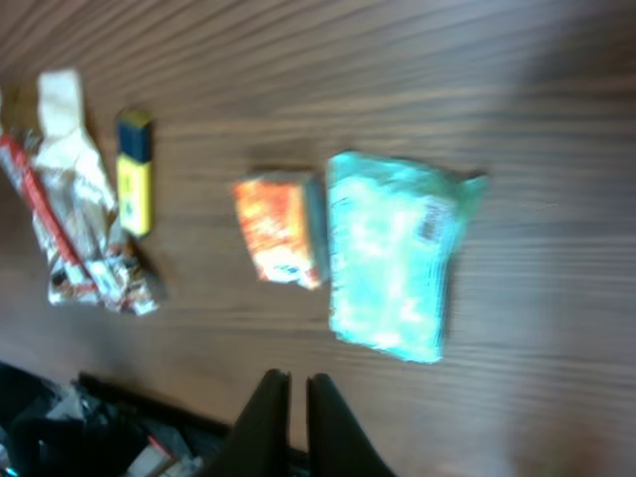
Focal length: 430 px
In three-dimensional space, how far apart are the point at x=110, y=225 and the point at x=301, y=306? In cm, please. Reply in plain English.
The straight-line distance between the point at x=110, y=225 and the point at x=301, y=306 is 19.0 centimeters.
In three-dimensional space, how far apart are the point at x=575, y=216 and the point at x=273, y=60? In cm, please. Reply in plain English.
The straight-line distance between the point at x=575, y=216 and the point at x=273, y=60 is 17.6 centimeters.
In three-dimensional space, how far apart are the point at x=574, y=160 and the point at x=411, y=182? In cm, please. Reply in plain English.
The straight-line distance between the point at x=574, y=160 and the point at x=411, y=182 is 7.4 centimeters.
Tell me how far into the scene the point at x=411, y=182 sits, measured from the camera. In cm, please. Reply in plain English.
From where the picture was taken, the point at x=411, y=182 is about 22.9 centimeters away.
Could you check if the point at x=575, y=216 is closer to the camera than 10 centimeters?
No
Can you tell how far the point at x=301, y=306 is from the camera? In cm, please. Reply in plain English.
From where the picture was taken, the point at x=301, y=306 is about 33.9 centimeters away.
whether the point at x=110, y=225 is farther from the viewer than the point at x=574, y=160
Yes
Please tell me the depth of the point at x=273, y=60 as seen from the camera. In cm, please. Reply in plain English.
The camera sees the point at x=273, y=60 at a depth of 23.7 centimeters.
